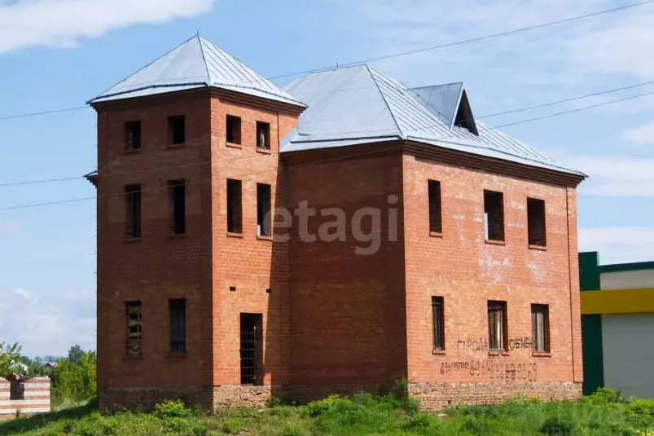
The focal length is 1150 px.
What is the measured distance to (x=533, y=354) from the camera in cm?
3510

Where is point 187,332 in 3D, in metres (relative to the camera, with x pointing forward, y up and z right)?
(30.28, -3.02, -3.66)

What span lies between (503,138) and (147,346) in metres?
13.4

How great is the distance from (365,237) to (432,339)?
335 centimetres

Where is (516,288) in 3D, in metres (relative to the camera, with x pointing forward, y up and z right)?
(34.82, -2.12, 5.75)

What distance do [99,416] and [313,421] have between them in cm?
554

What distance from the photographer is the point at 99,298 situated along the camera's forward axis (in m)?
32.0

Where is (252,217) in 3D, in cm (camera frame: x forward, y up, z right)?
(3148, 2, -203)

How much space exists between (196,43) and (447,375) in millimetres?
11880

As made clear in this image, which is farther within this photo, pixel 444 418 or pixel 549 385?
pixel 549 385

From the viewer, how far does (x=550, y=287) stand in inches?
1422

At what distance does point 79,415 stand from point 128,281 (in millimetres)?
3803

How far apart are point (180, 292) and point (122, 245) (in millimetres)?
2473

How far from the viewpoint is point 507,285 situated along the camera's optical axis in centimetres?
3451

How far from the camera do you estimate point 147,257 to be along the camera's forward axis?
3127cm

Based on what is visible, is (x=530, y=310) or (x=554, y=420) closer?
(x=554, y=420)

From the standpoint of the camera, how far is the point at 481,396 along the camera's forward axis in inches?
1289

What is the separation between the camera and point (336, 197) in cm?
3178

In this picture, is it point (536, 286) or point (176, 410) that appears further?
point (536, 286)

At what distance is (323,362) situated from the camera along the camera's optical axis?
31505mm

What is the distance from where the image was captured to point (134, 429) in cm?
2774
